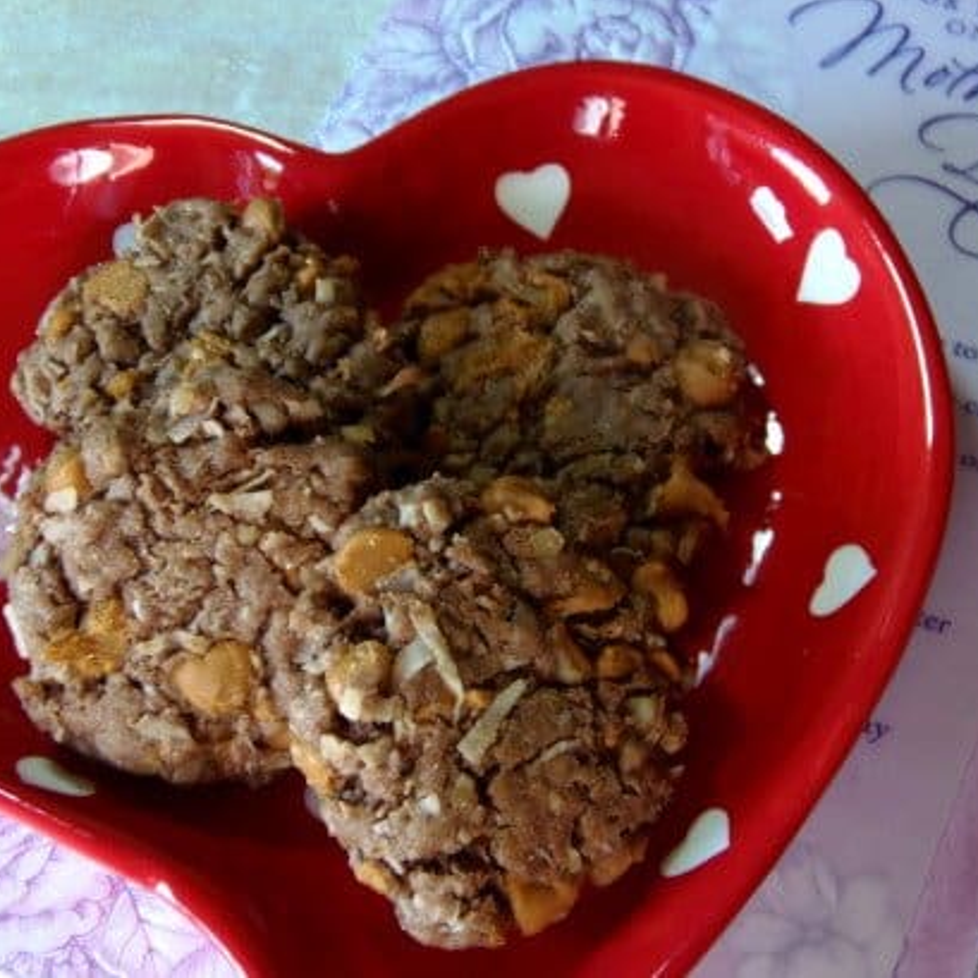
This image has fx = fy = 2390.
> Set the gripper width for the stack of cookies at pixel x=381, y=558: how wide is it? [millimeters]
My estimate is 101 mm.
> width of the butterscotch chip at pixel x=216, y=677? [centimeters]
Just about 1.2 cm.
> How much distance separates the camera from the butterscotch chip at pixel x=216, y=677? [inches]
Depth: 12.4 in.
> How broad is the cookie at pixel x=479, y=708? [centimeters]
Roughly 5.9 cm.
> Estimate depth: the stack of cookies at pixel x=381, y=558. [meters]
Around 0.308 m.
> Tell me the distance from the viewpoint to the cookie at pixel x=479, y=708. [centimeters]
Its depth is about 30.6 cm.
